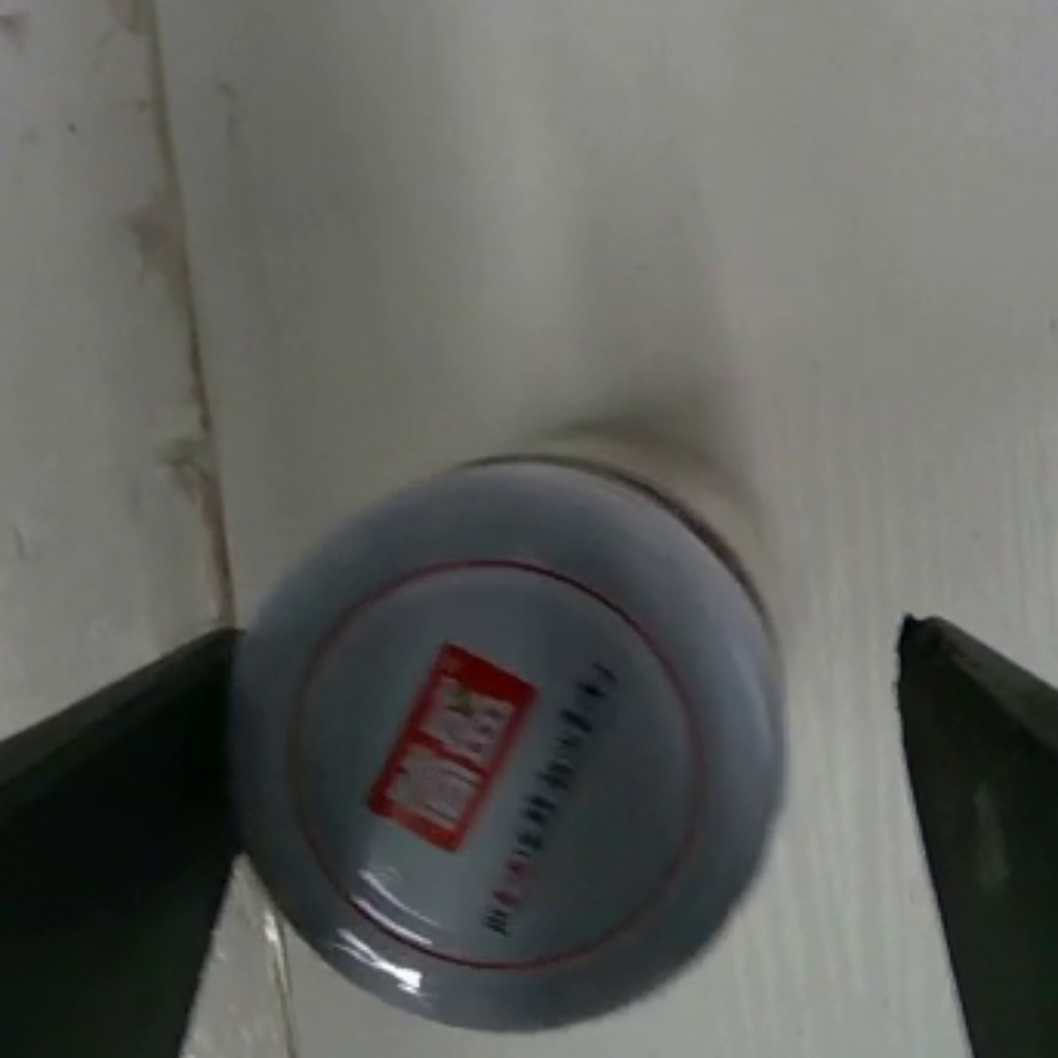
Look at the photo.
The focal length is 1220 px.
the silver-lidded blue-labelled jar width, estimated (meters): 0.06
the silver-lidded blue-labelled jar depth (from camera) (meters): 0.12
